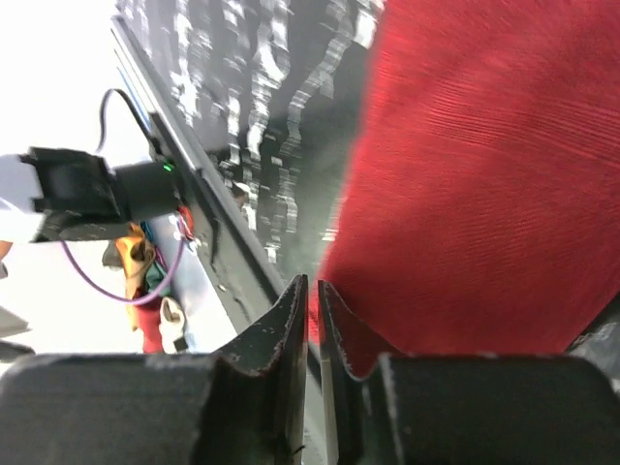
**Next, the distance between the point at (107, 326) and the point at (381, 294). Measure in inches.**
36 inches

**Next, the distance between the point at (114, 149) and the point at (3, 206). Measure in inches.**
18 inches

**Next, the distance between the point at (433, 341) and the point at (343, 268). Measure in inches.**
2 inches

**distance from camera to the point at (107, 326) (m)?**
0.88 metres

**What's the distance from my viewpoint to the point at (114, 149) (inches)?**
28 inches

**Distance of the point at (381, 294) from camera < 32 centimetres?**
yes

